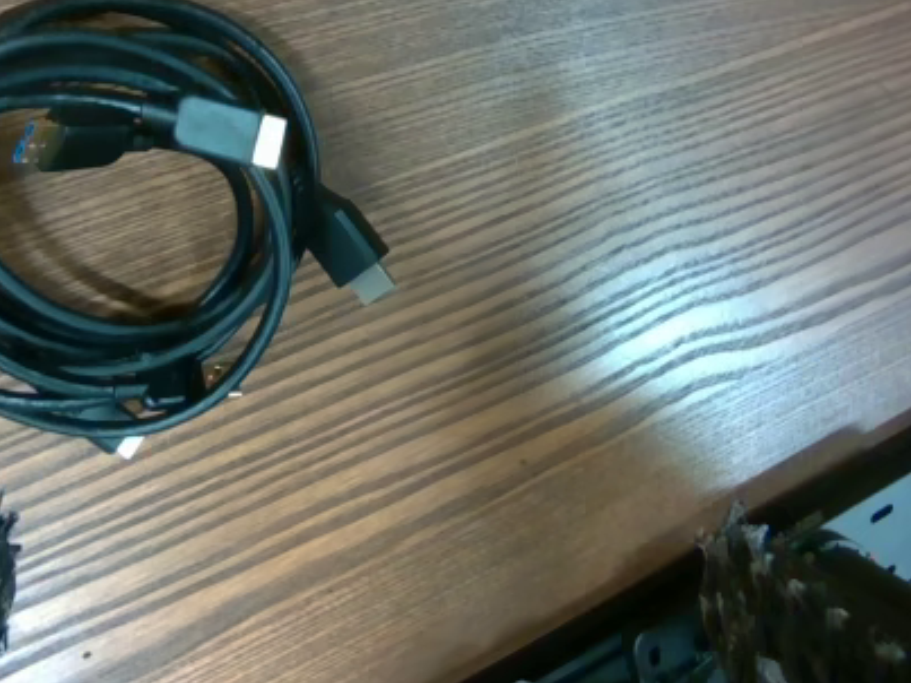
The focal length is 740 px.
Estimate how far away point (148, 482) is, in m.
0.264
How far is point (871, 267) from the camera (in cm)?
36.5
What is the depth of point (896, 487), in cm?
36.8
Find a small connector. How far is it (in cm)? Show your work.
Position in the image: (346, 245)
Opposite edges: (317, 207), (383, 296)
Size in pixels = √((383 − 317)² + (296 − 207)²) = 111 px
True size ≈ 3.6 cm
Distance from the camera = focal length × true size ÷ size in pixels = 740 × 3.6 ÷ 111 = 24.0 cm
